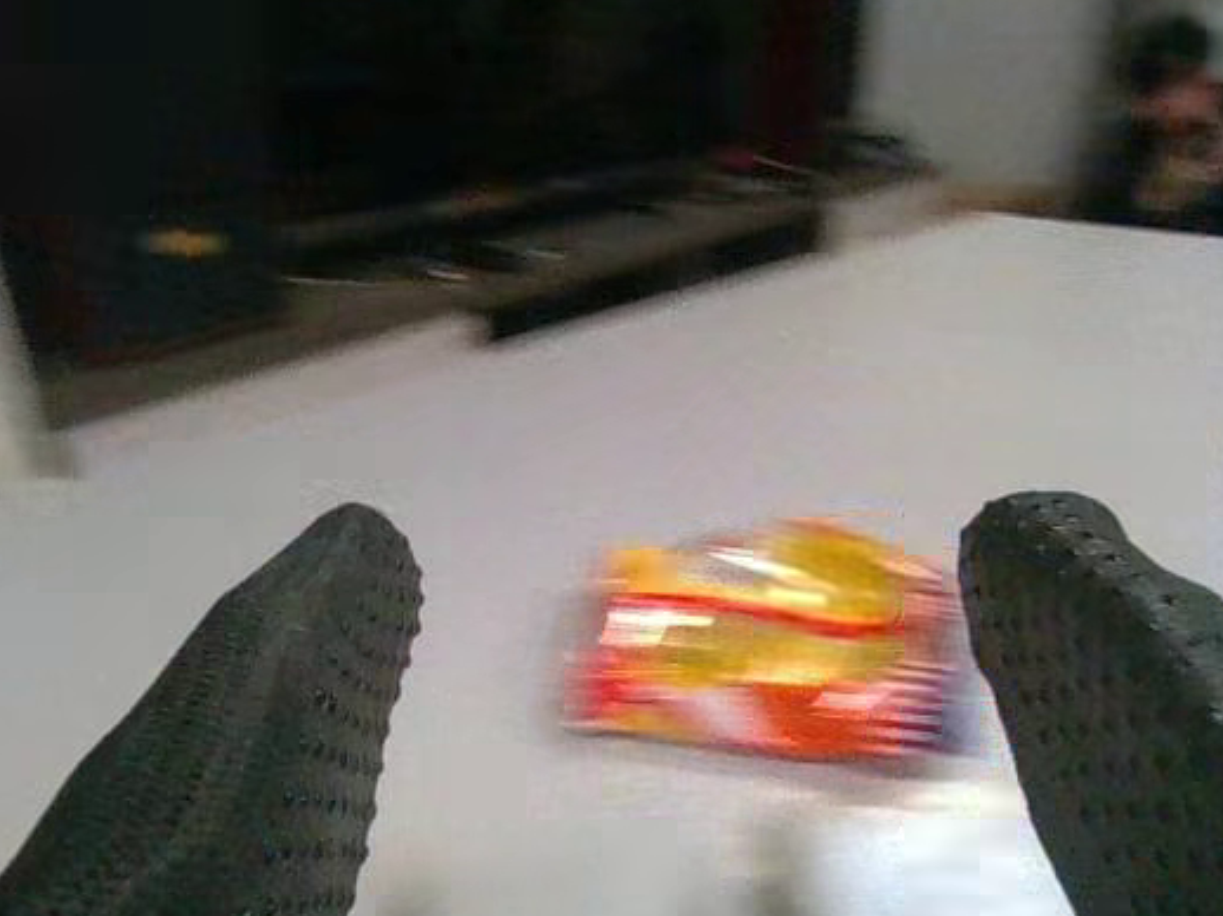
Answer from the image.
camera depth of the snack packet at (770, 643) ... 24.7 cm.
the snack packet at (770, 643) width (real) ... 9.8 cm.
